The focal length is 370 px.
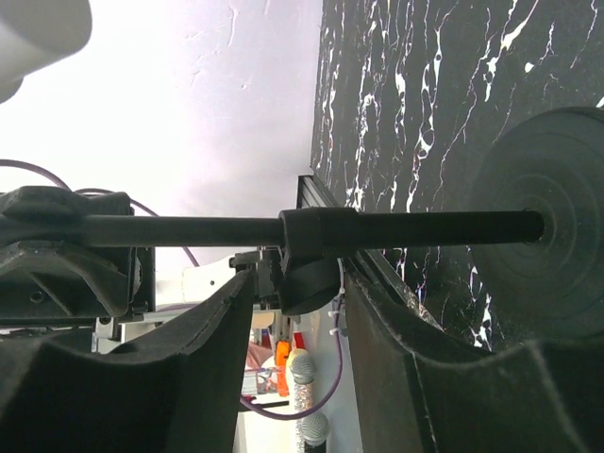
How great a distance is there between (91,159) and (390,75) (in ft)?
1.848

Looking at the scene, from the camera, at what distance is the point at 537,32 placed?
201mm

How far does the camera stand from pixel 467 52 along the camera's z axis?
0.258 m

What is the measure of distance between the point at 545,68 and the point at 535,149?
0.149ft

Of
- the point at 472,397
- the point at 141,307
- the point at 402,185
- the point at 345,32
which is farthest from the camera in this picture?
the point at 345,32

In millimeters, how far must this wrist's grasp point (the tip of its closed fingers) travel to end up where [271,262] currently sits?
292

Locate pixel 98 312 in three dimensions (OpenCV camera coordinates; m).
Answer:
(-0.103, 0.042, 0.185)

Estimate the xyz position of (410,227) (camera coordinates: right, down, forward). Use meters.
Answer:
(0.045, -0.001, 0.155)

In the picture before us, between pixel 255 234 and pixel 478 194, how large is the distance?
0.525ft

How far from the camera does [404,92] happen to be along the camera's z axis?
348 millimetres

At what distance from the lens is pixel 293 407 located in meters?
0.714

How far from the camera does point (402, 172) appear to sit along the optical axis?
1.170ft

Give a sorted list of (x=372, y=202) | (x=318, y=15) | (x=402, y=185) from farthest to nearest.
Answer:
1. (x=318, y=15)
2. (x=372, y=202)
3. (x=402, y=185)

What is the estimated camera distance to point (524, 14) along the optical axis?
20.9 cm

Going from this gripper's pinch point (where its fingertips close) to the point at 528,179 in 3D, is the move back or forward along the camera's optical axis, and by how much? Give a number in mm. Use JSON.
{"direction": "forward", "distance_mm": 48}

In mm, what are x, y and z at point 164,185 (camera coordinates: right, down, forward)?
(-269, -87, 720)

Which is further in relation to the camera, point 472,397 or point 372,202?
point 372,202

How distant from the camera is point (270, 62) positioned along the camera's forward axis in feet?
2.178

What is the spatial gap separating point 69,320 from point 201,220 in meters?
0.109

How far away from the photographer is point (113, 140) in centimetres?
66.7

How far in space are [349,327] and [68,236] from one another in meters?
0.103

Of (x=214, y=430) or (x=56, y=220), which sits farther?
(x=56, y=220)

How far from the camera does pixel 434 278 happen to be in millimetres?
308

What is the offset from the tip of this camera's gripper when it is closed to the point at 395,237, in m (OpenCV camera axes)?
(0.040, -0.017, 0.005)

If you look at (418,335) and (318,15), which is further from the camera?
(318,15)

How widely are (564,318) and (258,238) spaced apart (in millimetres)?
155

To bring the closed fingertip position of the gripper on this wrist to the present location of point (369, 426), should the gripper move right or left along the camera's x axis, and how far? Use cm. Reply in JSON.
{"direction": "right", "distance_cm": 1.8}
